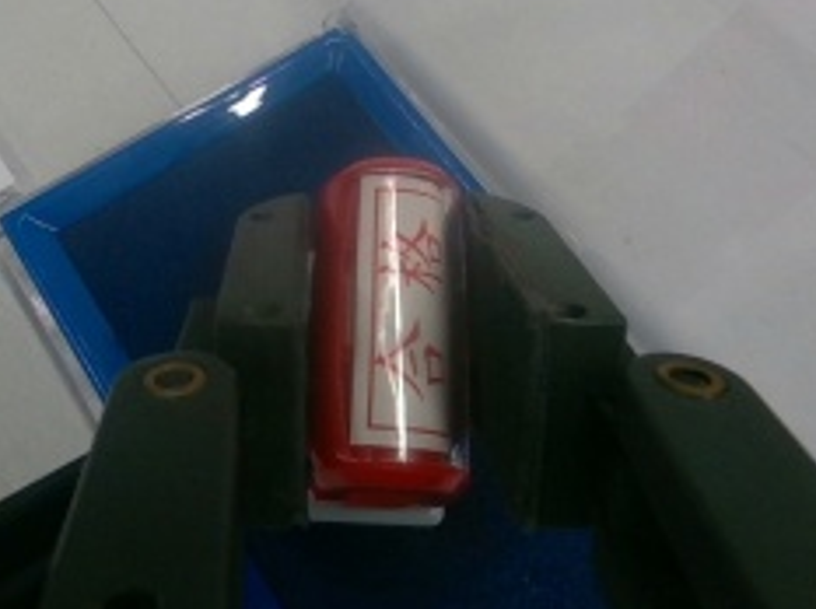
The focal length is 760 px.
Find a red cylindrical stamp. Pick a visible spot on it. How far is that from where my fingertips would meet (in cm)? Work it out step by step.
Where the fingertips would meet: at (377, 260), depth: about 11.2 cm
Red cylindrical stamp: at (386, 344), depth: about 9.1 cm
Forward = object depth - fingertip depth = 9.1 - 11.2 = -2.1 cm
Right of the fingertips: about -0.1 cm
Down from the fingertips: about 0.9 cm
Total distance = sqrt(forward^2 + right^2 + down^2) = sqrt((-2.1)^2 + (-0.1)^2 + 0.9^2) = 2.3 cm
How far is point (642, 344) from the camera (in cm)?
15.8
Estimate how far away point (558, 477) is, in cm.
7.7
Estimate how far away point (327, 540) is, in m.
0.127
